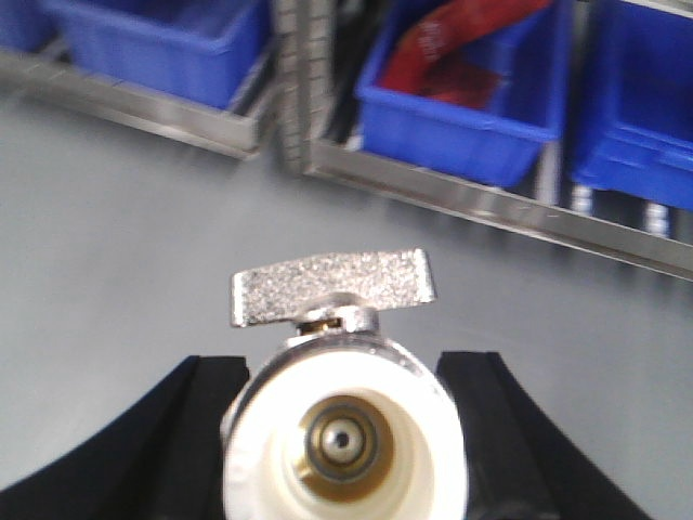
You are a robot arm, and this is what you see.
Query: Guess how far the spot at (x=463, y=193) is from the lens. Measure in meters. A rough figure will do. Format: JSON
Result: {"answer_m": 1.2}
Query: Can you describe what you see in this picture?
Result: A round, cream-coloured part with a brassy centre and a flat metal piece on top is held between two black gripper fingers above a grey floor, with blue bins on a metal rack behind.
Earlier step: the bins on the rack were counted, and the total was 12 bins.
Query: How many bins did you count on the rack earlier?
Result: You counted 12 bins.
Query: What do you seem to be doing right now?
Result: Holding a round metal-and-cream part
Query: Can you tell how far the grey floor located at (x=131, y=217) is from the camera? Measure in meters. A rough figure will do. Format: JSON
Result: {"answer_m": 1.3}
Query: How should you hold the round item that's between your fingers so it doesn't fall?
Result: Firmly, by its sides
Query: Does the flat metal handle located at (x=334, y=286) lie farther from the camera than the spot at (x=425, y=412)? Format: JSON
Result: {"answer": true}
